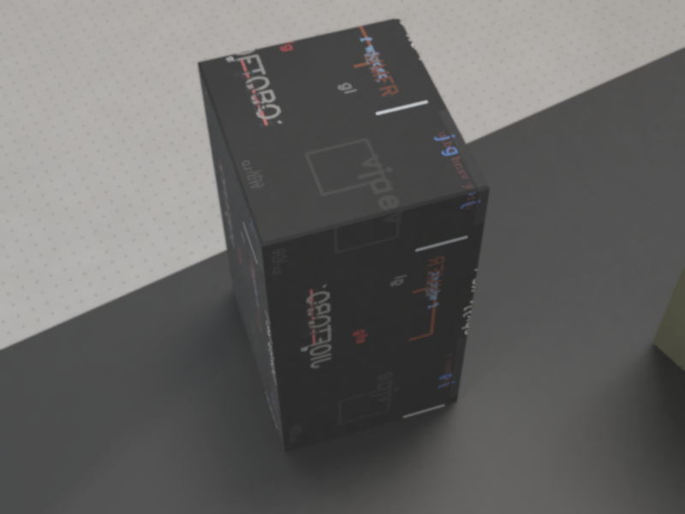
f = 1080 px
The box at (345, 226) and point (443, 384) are 11.1cm apart.
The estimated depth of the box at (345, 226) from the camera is 29.8cm.
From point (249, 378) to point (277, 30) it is 155.0cm.
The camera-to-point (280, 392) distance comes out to 35.7cm.
